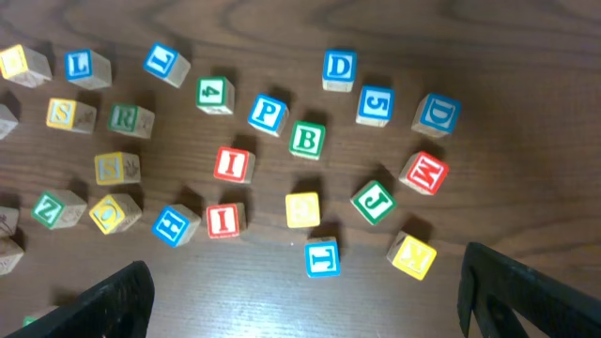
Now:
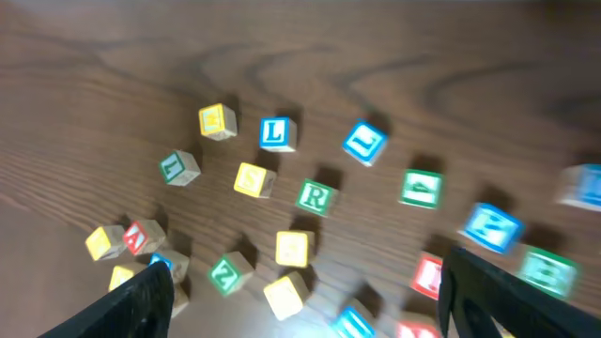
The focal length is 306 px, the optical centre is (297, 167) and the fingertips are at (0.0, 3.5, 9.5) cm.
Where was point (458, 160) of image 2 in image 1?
[249, 69]
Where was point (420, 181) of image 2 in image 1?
[209, 86]
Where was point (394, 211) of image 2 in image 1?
[204, 122]
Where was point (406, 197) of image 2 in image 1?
[201, 102]
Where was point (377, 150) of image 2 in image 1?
[172, 67]
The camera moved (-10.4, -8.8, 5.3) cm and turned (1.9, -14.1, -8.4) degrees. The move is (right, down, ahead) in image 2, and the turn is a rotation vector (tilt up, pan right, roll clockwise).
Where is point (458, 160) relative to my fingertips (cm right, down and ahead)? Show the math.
In image 1: (249, 69)
Lens distortion: small
Without the rotation = (249, 69) rotated by (-1.9, 14.1, 8.4) degrees = (339, 80)
Parallax in x = 339 - 458 = -119 px
Pixels from centre = 339 - 297 = 42 px
Depth = (focal length × move right - pixels from centre × move ahead) / parallax = (306 × (-10.4) - 42 × 5.3) / (-119) = (-3182.4 - 222.6) / (-119) = -3405 / (-119) = 28.6 cm
Right of the camera ≈ 15.2 cm
Down from the camera ≈ -0.7 cm
Offset = (right, down, depth) - fingertips = (15.2, -0.7, 28.6) - (0.0, 3.5, 9.5) = (15.2, -4.2, 19.1) cm
Between the fingers? no
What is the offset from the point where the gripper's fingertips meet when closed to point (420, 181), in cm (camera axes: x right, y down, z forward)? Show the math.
In image 1: (209, 86)
Lens distortion: small
Without the rotation = (209, 86) rotated by (-1.9, 14.1, 8.4) degrees = (298, 93)
Parallax in x = 298 - 420 = -122 px
Pixels from centre = 298 - 297 = 1 px
Depth = (focal length × move right - pixels from centre × move ahead) / parallax = (306 × (-10.4) - 1 × 5.3) / (-122) = (-3182.4 - 5.3) / (-122) = -3187.7 / (-122) = 26.1 cm
Right of the camera = (x - centre x) × depth / focal length = (420 - 297) × 26.1 / 306 = 10.5 cm
Down from the camera = (y - centre y) × depth / focal length = (181 - 167) × 26.1 / 306 = 1.2 cm
Offset = (right, down, depth) - fingertips = (10.5, 1.2, 26.1) - (0.0, 3.5, 9.5) = (10.5, -2.3, 16.6) cm
Between the fingers? no
